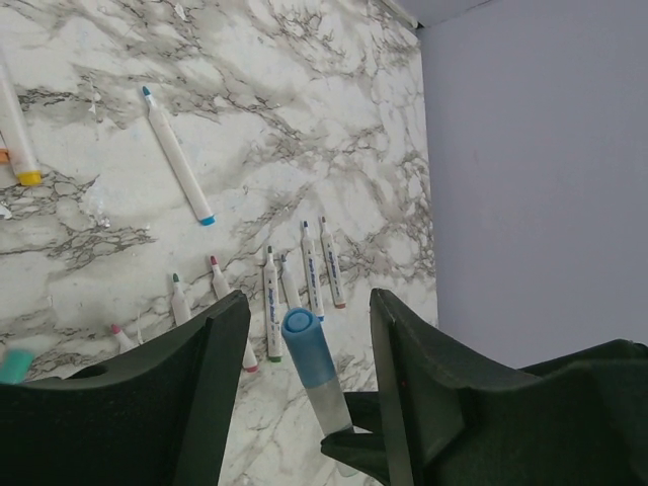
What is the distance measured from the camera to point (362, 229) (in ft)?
1.758

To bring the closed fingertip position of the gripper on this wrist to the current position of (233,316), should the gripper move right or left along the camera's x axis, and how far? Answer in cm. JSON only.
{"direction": "left", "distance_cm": 2.2}

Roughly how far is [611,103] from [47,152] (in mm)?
726

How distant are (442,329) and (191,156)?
24.25 inches

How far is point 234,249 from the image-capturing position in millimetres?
356

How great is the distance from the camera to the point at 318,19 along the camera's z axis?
18.52 inches

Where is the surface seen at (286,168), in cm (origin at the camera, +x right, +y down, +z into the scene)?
(-4.3, -8.3, 41.4)

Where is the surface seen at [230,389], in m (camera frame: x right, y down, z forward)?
(-0.029, 0.042, 0.117)

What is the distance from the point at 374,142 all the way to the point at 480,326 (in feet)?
1.335

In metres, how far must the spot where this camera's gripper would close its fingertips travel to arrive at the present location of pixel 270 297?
0.238

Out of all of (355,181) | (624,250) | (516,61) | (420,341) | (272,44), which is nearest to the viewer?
(420,341)

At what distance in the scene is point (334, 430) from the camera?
16.2 centimetres

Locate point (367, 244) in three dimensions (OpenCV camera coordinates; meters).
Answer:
(0.054, -0.005, 0.545)

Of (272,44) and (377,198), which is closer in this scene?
(272,44)

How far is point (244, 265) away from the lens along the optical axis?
14.34 inches

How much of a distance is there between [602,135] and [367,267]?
0.433m

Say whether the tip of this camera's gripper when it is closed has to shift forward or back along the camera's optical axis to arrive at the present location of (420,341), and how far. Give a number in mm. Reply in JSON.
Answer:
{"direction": "back", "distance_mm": 57}

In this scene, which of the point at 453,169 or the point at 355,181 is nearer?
the point at 355,181

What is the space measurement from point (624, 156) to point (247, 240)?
0.590 m

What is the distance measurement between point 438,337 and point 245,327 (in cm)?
7.0

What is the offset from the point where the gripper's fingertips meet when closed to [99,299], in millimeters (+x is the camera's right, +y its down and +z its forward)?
(-144, 15, 112)

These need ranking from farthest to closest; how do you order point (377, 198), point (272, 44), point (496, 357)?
point (496, 357), point (377, 198), point (272, 44)

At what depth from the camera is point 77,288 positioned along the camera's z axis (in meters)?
0.250

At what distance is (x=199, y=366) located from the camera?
0.088 metres

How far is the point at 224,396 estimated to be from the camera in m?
0.110

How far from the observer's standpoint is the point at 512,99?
2.240 feet

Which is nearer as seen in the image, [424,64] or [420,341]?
[420,341]
